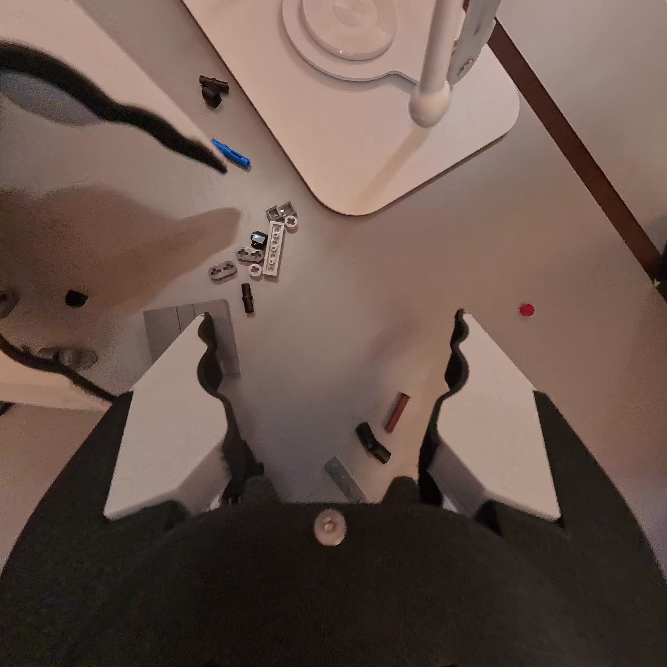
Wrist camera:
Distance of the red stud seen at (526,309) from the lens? About 18.0cm.
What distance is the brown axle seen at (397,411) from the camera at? About 16.0cm.
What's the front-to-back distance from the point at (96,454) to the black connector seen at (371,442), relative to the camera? About 9.0cm.
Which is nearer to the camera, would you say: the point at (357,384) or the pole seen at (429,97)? The pole seen at (429,97).
